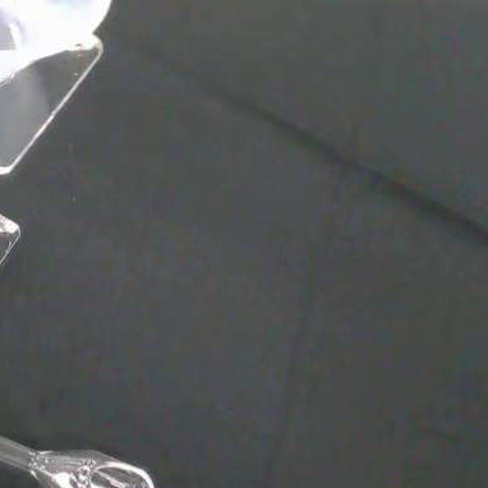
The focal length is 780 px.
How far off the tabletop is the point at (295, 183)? 0.000 meters
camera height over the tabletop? 0.429 meters
